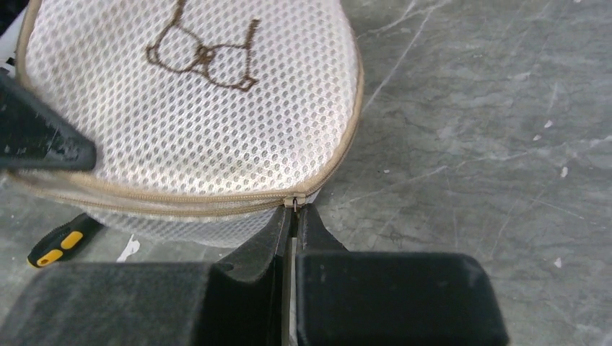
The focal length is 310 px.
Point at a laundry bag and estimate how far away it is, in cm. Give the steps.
Position in the image: (207, 86)
Edge pixels: (69, 123), (357, 123)
Apparent span = 357 − 69 = 288 px
Physical span ≈ 13.6 cm
Distance = focal length × physical span / apparent span = 310 × 13.6 / 288 = 14.6 cm
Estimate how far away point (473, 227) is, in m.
0.23
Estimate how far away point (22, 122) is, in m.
0.14
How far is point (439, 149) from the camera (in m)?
0.25
